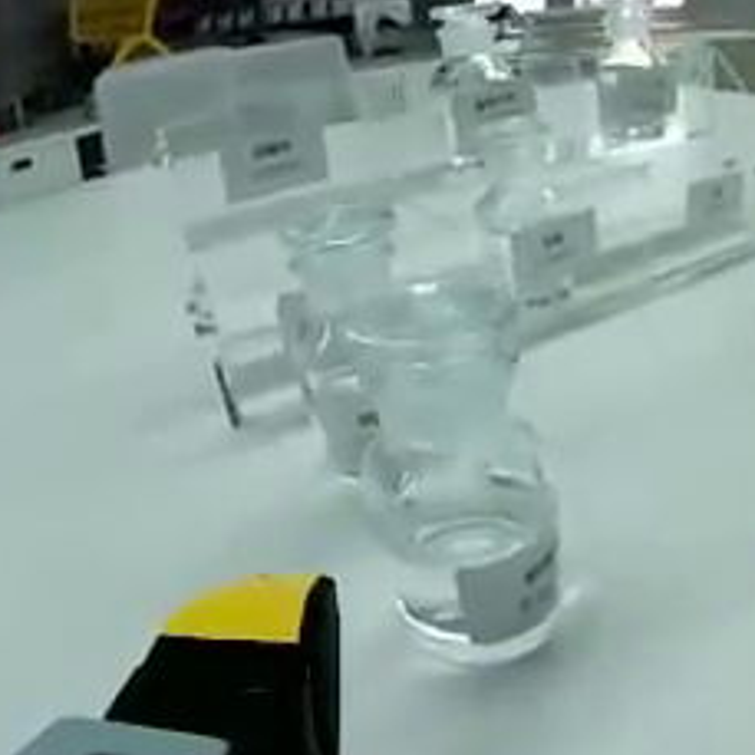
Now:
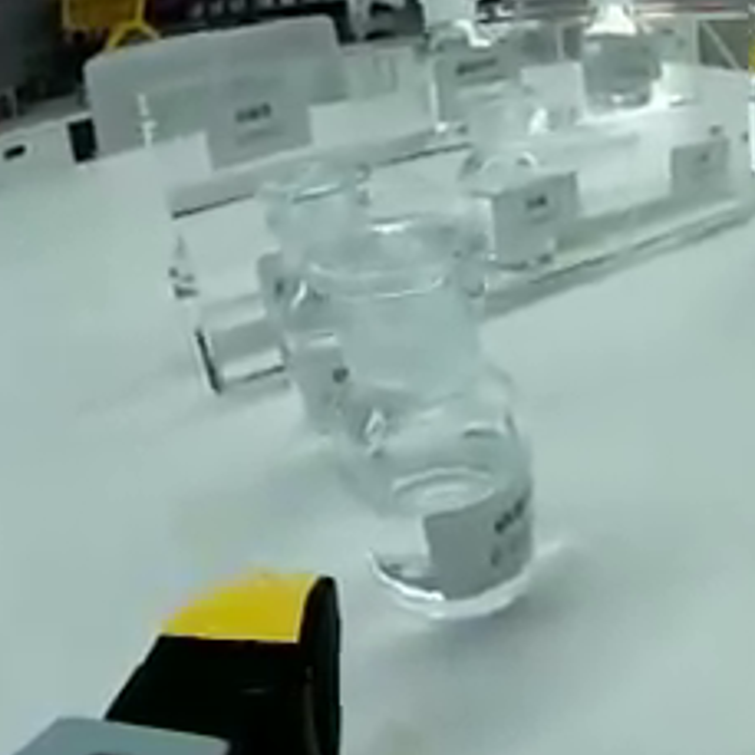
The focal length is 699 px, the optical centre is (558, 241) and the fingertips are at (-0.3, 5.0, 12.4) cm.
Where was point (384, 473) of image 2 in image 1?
[411, 520]
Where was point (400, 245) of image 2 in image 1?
[434, 309]
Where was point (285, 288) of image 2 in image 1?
[309, 331]
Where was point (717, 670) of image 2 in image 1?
[732, 705]
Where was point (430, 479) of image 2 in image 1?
[457, 527]
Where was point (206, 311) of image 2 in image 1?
[224, 345]
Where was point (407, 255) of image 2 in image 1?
[441, 320]
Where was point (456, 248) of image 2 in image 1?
[494, 317]
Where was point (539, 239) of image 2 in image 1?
[557, 275]
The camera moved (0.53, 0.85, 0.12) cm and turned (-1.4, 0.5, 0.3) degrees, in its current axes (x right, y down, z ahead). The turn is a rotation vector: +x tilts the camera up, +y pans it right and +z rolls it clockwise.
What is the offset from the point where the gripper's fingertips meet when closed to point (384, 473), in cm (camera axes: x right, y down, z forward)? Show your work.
Match in image 1: (411, 520)
Lens distortion: too large to triangulate
Depth ≈ 13.9 cm
Right of the camera ≈ -3.7 cm
Down from the camera ≈ 4.9 cm
From the fingertips = (right, down, depth) − fingertips = (-3.7, 4.9, 13.9) − (-0.3, 5.0, 12.4) = (-3.4, -0.1, 1.5) cm
Between the fingers? maybe
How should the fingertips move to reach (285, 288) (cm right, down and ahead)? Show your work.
Match in image 1: (309, 331)
Lens distortion: too large to triangulate
Depth ≈ 21.5 cm
Right of the camera ≈ -8.9 cm
Down from the camera ≈ 1.5 cm
From the fingertips = (right, down, depth) − fingertips = (-8.9, 1.5, 21.5) − (-0.3, 5.0, 12.4) = (-8.6, -3.5, 9.1) cm
Between the fingers? no
